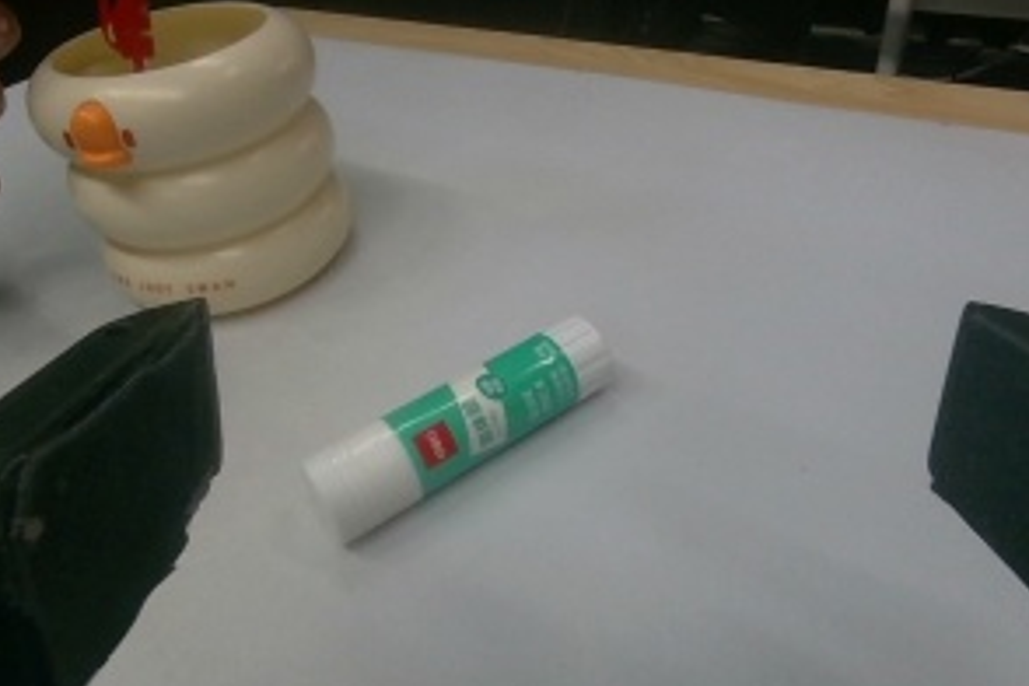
Question: The glue stick at [463, 421] — how wide is it in reality? Give it in meters.
Answer: Around 0.024 m

Question: From the camera, how far is the glue stick at [463, 421]? Give it in meters.
Answer: Around 0.214 m

Question: Measure longest side of the glue stick at [463, 421]. Give it in meters.
Answer: Around 0.094 m

